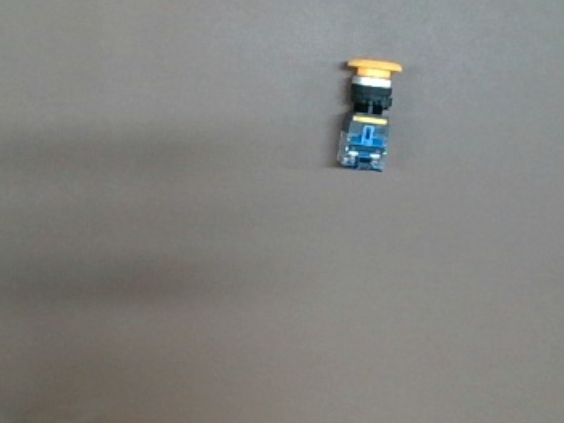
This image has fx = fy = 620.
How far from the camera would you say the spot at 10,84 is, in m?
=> 0.463 m
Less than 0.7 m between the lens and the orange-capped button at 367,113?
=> yes
